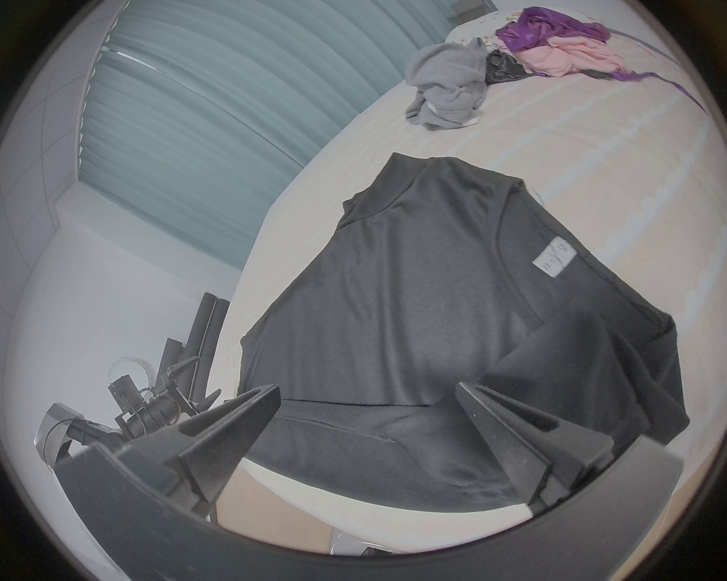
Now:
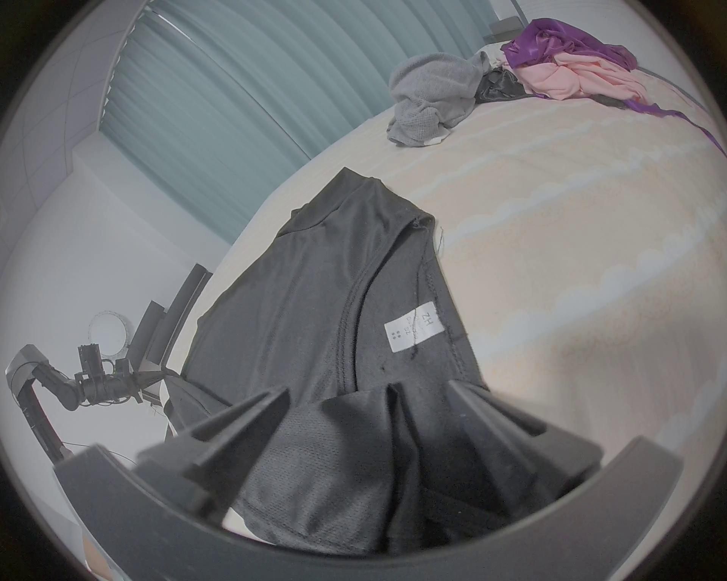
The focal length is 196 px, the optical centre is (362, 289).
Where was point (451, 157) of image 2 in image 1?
[500, 134]
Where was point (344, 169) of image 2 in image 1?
[395, 154]
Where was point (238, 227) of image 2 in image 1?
[241, 249]
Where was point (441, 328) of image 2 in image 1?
[574, 251]
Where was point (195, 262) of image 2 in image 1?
[204, 291]
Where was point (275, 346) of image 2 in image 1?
[406, 322]
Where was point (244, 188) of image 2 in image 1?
[241, 208]
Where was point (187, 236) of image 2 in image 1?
[192, 267]
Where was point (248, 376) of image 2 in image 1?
[376, 366]
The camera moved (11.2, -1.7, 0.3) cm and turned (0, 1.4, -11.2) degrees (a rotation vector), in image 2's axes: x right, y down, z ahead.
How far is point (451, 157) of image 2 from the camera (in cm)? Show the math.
Match in image 1: (500, 134)
Lens distortion: too large to triangulate
Depth ≈ 18.0 cm
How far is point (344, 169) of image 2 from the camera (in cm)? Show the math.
Match in image 1: (395, 154)
Lens distortion: too large to triangulate
Depth ≈ 26.0 cm
